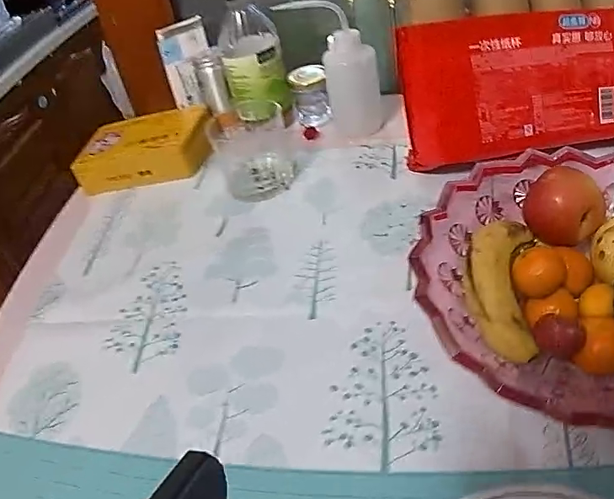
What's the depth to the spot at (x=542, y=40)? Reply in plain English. The depth is 0.456 metres.
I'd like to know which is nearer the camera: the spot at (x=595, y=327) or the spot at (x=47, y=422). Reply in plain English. The closer one is the spot at (x=595, y=327).
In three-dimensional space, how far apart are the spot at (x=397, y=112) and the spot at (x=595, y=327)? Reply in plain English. About 0.413 metres apart.
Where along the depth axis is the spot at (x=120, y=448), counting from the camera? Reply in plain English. The spot at (x=120, y=448) sits about 0.389 metres away.
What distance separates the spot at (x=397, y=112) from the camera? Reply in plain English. Roughly 0.652 metres from the viewpoint.
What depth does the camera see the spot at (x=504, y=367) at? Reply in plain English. The camera is 0.313 metres from the spot at (x=504, y=367).
